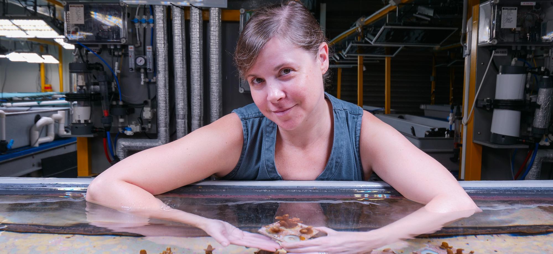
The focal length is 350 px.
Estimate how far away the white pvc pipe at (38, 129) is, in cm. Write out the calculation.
Edge pixels: (42, 116), (42, 143)
Physical size ≈ 30.2 cm
Size in pixels = 143 - 116 = 27 px
Distance = focal length × physical size / size in pixels = 350 × 30.2 / 27 = 391.5 cm
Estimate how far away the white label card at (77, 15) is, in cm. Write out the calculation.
Edge pixels: (76, 4), (76, 24)
Physical size ≈ 16.9 cm
Size in pixels = 24 - 4 = 20 px
Distance = focal length × physical size / size in pixels = 350 × 16.9 / 20 = 295.7 cm
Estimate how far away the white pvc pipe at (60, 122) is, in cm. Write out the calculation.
Edge pixels: (58, 110), (61, 136)
Physical size ≈ 34.3 cm
Size in pixels = √((61 - 58)² + (136 - 110)²) = 26 px
Distance = focal length × physical size / size in pixels = 350 × 34.3 / 26 = 461.7 cm
